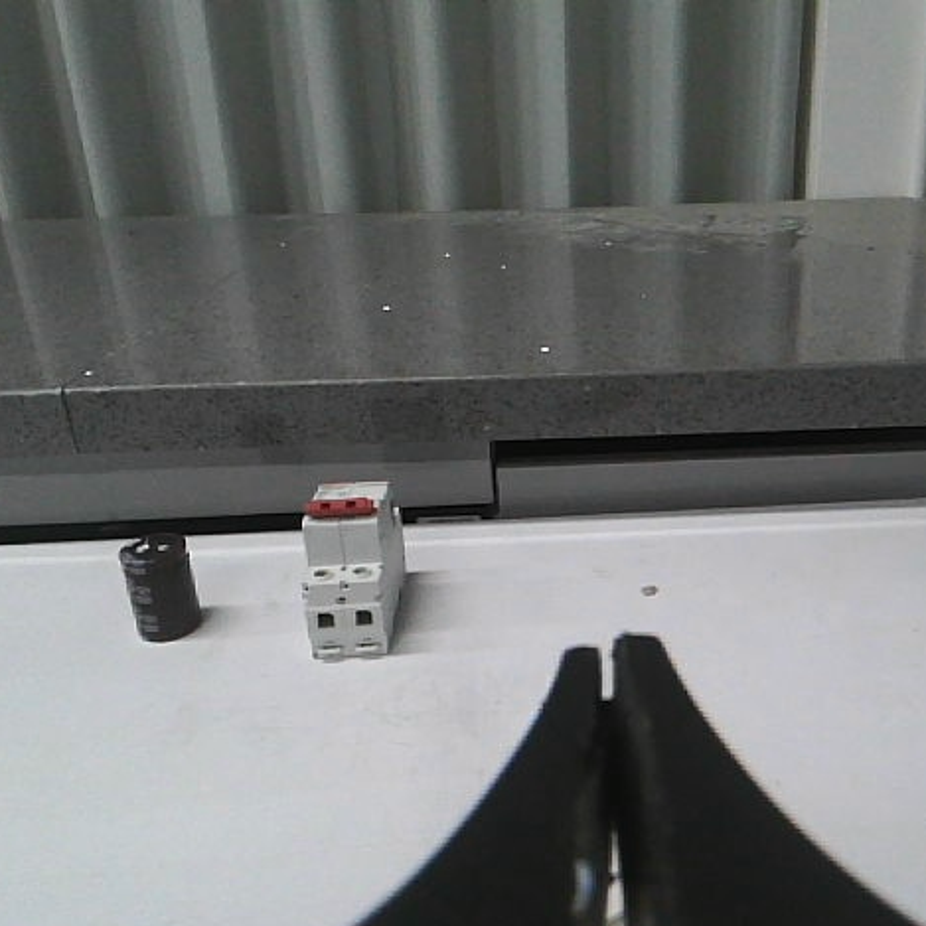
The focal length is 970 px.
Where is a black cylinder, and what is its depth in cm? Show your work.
Location: (158, 581)
Opposite edges: (148, 535), (174, 638)
Apparent span = sqrt((174 - 148)^2 + (638 - 535)^2) = 106 px
Real span ≈ 5.2 cm
Depth = focal length * real span / apparent span = 970 * 5.2 / 106 = 47.6 cm
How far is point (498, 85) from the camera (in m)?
1.039
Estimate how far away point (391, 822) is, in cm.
36.5
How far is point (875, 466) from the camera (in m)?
0.603
